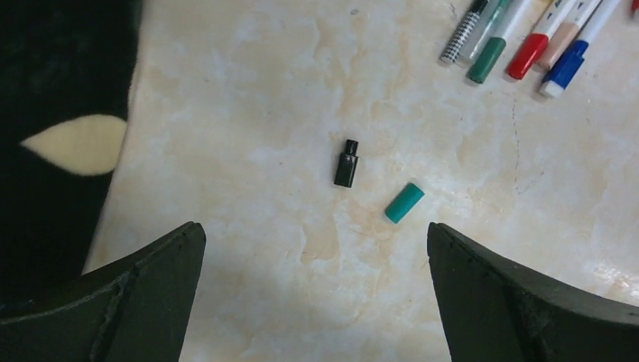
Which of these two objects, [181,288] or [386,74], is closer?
[181,288]

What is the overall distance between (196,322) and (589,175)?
0.315m

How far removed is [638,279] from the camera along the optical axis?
0.291 meters

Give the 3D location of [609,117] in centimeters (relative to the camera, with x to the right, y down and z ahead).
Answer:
(20.7, -4.5, 27.8)

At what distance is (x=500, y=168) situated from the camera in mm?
284

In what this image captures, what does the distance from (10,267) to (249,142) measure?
16.8 cm

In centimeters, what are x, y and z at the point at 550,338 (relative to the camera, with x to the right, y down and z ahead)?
(4.3, 2.9, 7.2)

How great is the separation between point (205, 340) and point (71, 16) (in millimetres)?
241

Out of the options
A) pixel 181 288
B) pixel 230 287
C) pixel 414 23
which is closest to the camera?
pixel 181 288

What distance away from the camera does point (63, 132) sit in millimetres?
230

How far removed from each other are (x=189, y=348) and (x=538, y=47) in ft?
1.108

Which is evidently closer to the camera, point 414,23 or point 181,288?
point 181,288

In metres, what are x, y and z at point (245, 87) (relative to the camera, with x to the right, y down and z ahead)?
(-0.054, -0.067, 0.280)

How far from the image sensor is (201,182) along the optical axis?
0.948 feet

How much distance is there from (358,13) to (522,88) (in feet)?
0.416

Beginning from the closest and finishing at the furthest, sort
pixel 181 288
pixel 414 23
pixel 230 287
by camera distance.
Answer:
pixel 181 288 → pixel 414 23 → pixel 230 287

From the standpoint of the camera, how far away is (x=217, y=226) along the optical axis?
0.959 ft

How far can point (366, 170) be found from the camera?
0.937 ft

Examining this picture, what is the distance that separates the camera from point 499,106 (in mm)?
279

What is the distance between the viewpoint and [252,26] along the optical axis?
0.275 meters

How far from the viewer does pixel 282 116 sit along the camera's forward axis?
282mm

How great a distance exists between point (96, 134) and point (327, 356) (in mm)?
232
